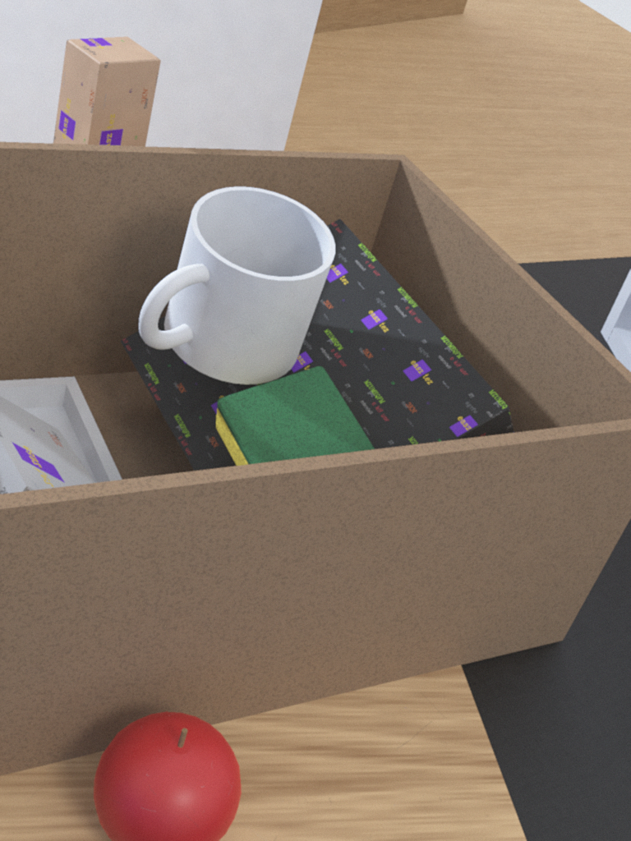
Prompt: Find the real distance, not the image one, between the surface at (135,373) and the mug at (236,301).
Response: The actual distance between the surface at (135,373) and the mug at (236,301) is close to 8.5 inches.

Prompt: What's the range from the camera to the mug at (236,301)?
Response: Seen from the camera, the mug at (236,301) lies at a depth of 23.9 inches.

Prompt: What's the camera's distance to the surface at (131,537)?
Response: The surface at (131,537) lies at roughly 18.4 inches from the camera.

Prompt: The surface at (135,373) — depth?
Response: The camera is separated from the surface at (135,373) by 31.6 inches.

